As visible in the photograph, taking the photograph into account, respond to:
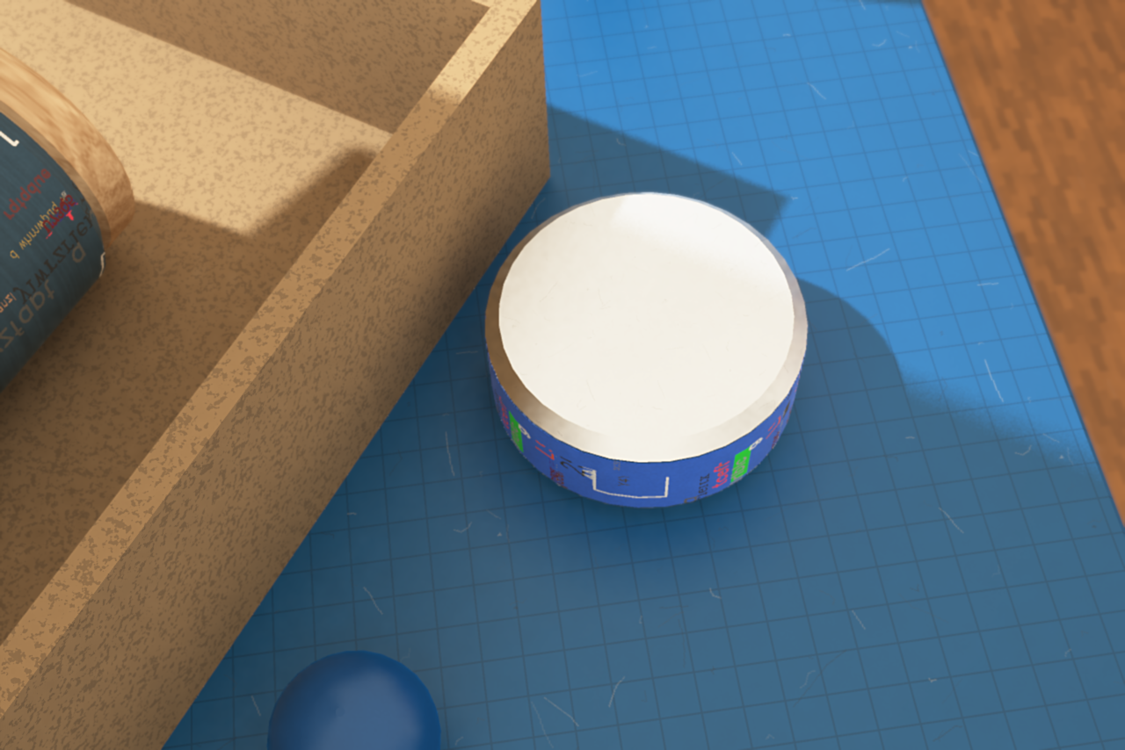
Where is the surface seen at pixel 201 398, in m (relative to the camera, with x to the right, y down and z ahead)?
(-0.079, 0.005, 0.301)

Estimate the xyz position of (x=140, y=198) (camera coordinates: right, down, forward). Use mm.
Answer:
(-131, -54, 422)

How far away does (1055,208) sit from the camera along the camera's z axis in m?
1.52

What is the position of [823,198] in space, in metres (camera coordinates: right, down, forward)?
(0.080, -0.054, 0.419)

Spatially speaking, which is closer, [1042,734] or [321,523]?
[1042,734]

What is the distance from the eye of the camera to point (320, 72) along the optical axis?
425 mm

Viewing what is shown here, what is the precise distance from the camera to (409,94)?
0.41m

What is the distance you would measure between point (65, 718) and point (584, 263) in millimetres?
170

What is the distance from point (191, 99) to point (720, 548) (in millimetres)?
226

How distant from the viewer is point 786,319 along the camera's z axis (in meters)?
0.35

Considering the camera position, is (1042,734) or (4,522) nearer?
(1042,734)

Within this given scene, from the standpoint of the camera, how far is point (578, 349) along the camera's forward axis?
0.35 m

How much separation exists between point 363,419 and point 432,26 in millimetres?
110

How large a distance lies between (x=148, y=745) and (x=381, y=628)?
0.06m

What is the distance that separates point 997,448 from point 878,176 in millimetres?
98

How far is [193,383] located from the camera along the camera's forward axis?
1.271 ft

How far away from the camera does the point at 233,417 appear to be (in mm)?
302

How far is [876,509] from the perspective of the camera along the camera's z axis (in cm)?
36.5

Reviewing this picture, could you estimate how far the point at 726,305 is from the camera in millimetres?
358

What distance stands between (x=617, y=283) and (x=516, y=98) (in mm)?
60

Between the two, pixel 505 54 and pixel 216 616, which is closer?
pixel 216 616
